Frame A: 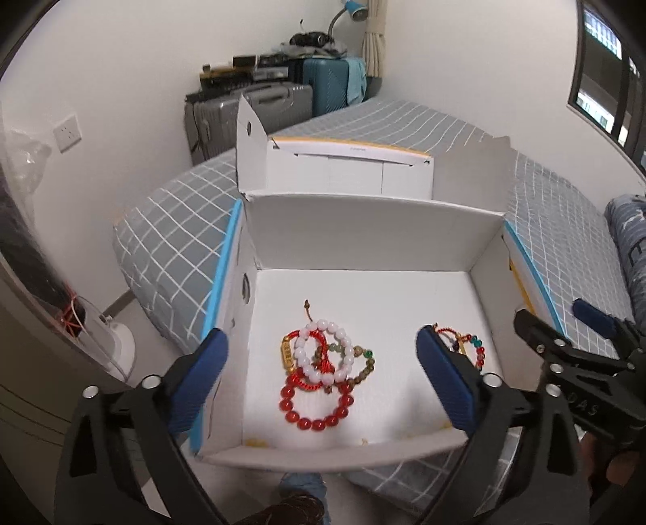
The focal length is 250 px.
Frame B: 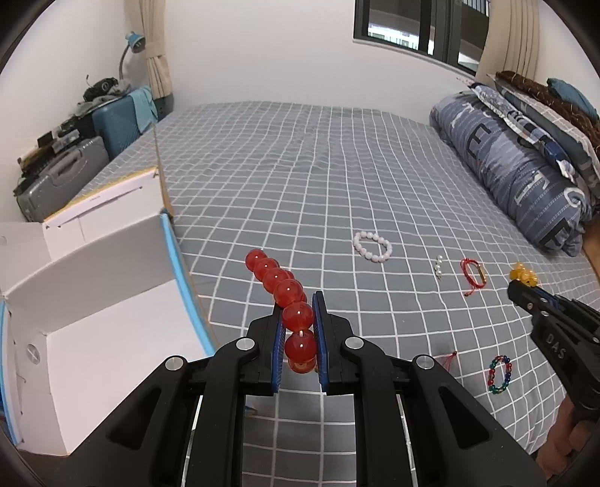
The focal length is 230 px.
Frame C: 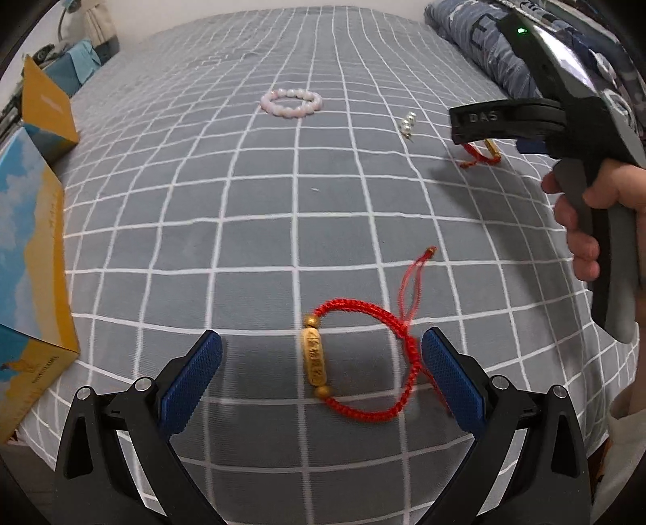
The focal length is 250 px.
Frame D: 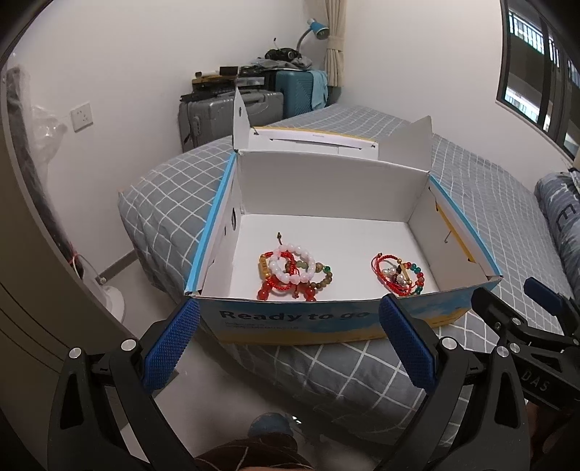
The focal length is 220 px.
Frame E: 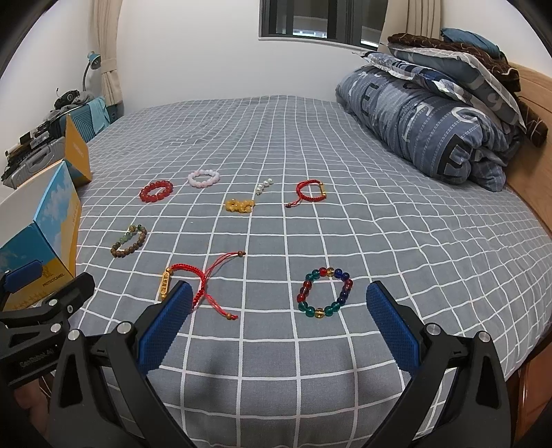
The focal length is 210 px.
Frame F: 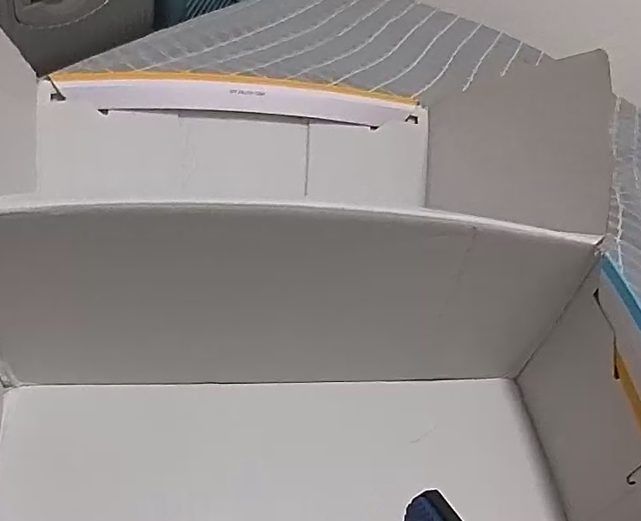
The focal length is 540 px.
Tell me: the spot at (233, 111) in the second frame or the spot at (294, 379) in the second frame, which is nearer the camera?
the spot at (294, 379) in the second frame

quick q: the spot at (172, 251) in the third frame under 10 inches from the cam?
yep

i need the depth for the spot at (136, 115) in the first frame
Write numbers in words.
twenty-one inches

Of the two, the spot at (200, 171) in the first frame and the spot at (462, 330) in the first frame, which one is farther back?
the spot at (200, 171) in the first frame

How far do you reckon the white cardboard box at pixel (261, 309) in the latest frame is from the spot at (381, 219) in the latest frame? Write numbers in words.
three inches

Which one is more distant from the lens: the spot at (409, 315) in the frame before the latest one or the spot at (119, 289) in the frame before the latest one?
the spot at (119, 289) in the frame before the latest one

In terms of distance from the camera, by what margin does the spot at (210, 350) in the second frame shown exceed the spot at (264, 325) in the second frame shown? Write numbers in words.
two inches

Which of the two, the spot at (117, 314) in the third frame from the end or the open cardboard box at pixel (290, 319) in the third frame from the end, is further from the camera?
the spot at (117, 314) in the third frame from the end

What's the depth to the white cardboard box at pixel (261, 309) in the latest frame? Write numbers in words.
ten inches

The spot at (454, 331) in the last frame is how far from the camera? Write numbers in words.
twelve inches

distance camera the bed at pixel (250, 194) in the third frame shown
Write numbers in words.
six inches

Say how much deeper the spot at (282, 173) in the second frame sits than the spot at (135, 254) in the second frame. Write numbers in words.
thirteen inches

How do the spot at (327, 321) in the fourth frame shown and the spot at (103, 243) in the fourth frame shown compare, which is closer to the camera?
the spot at (327, 321) in the fourth frame shown

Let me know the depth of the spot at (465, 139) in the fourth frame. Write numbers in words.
thirty-five inches

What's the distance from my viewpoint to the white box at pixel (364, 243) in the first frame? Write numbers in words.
twelve inches

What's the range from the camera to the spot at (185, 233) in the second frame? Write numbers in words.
fifteen inches

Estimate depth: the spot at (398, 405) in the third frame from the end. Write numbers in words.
seven inches

